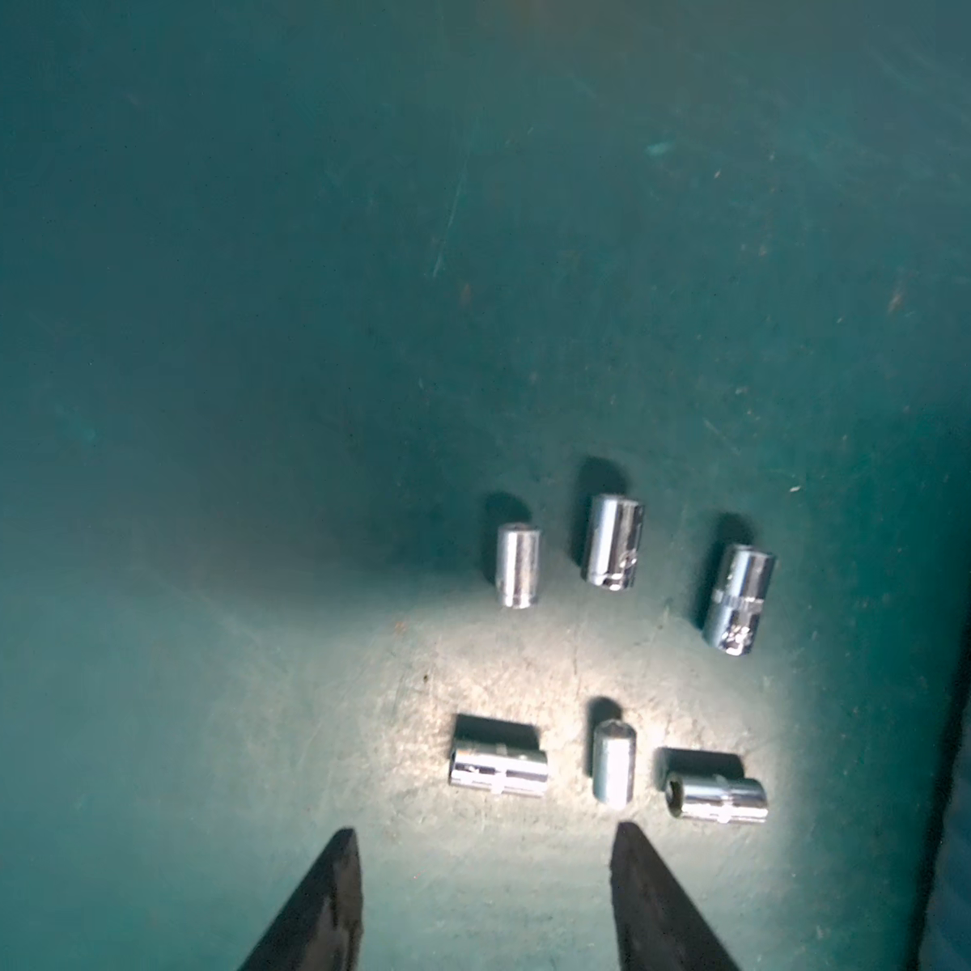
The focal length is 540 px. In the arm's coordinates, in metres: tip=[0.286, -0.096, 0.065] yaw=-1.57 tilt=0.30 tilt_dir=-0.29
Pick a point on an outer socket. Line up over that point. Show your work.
Outer socket: pixel (616, 514)
Where the gripper would land: (472, 667)
Offset right in the picture ~ 0.035 m
Offset up in the picture ~ 0.041 m
Picture right, in the arm's axes = (cos(yaw), sin(yaw)) = (cos(-1.57), sin(-1.57)) = (0.001, -1.000)
Picture up, in the arm's axes = (-sin(yaw), cos(yaw)) = (1.000, 0.001)
Move = offset right * picture right + offset up * picture up = 0.035 * (0.001, -1.000) + 0.041 * (1.000, 0.001) = (0.041, -0.035) m
Target = tip + move = (0.286, -0.096) + (0.041, -0.035) = (0.327, -0.131) m
Distance to move = sqrt(0.041**2 + (-0.035)**2) = 0.054 m
Lined up before moving (within 0.02 m)? 0.054 >= 0.02, so no
